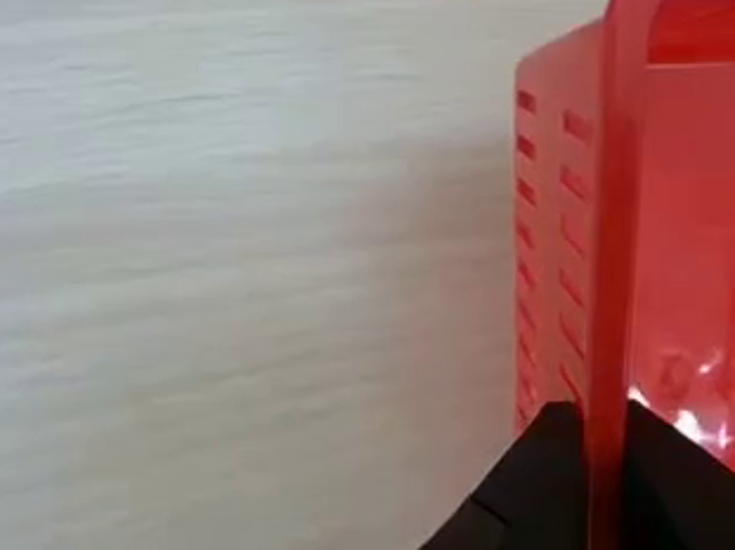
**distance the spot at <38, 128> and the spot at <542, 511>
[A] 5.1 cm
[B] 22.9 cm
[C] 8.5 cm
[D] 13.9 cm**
[D]

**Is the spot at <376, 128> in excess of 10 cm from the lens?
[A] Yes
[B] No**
[A]

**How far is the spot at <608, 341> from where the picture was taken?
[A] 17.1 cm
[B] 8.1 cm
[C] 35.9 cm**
[B]

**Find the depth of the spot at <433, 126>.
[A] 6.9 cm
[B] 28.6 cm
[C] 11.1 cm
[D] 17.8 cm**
[D]

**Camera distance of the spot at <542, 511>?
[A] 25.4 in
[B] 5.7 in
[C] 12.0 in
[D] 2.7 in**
[D]

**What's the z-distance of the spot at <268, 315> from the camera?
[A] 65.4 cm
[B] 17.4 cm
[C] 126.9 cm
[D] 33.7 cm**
[B]

